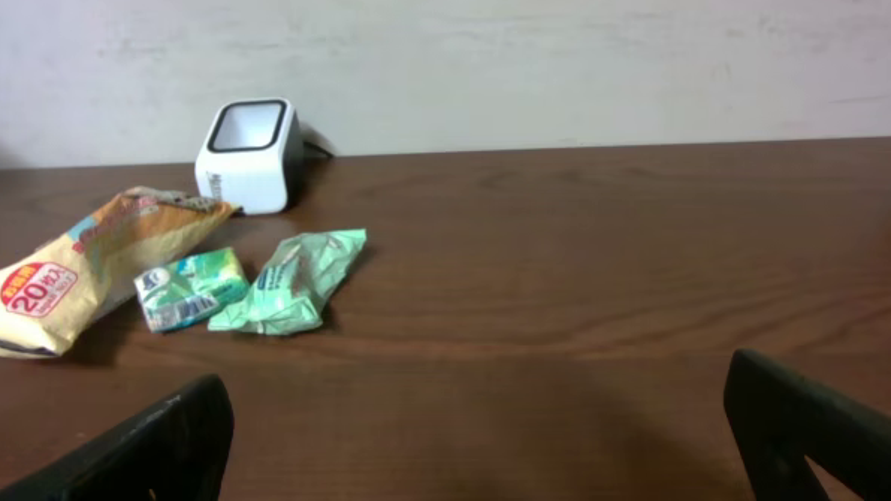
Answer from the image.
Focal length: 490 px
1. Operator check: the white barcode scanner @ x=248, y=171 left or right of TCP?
I'd say left.
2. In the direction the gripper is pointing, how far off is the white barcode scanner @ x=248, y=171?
378 millimetres or so.
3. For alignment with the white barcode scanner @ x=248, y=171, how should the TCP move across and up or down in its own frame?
Shift 213 millimetres to the left and 72 millimetres down.
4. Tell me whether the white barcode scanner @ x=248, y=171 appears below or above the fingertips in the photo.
In the photo, the white barcode scanner @ x=248, y=171 is above the fingertips.
